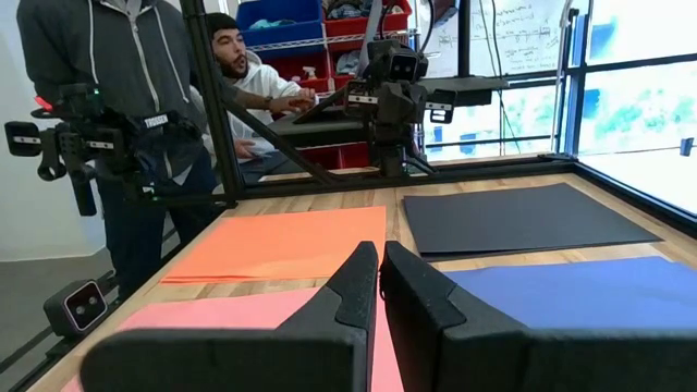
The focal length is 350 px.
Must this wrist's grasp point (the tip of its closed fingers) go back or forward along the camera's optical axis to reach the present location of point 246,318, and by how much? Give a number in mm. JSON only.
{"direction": "forward", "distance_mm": 278}

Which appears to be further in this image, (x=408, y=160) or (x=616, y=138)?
(x=616, y=138)

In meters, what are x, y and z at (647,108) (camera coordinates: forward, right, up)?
(3.286, 2.828, 0.845)

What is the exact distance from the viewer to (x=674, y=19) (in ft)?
9.951

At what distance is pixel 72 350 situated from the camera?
376 millimetres

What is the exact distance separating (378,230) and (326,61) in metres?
2.008

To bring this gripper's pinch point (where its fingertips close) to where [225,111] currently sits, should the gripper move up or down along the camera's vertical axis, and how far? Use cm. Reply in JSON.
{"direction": "up", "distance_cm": 19.5}

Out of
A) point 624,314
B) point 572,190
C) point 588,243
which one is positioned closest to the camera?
point 624,314

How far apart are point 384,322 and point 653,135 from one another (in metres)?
4.195

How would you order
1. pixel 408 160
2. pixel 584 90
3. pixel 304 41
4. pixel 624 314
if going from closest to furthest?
pixel 624 314 → pixel 408 160 → pixel 304 41 → pixel 584 90

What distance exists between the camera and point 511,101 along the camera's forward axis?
333.8 cm

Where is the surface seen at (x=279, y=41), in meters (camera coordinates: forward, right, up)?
(2.223, -0.424, 0.986)

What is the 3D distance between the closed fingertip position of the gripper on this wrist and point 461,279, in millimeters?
335

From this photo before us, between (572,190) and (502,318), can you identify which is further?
(572,190)

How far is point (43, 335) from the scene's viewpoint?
2087 millimetres

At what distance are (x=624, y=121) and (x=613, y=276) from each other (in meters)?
3.931

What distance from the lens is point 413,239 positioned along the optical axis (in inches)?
20.44

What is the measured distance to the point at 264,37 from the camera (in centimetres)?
219.6

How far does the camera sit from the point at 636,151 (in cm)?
341.5

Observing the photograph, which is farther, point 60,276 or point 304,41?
point 60,276

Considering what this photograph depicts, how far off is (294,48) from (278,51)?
4.27 inches

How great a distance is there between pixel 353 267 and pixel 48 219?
12.706 ft

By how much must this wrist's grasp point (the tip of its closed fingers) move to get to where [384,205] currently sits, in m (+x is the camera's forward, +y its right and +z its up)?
(0.549, 0.061, 0.005)

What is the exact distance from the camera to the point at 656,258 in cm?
40.7

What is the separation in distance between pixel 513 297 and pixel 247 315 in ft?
0.942

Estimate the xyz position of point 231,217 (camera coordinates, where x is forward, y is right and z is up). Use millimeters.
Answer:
(685, -223, -37)

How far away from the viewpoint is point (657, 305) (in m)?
0.335
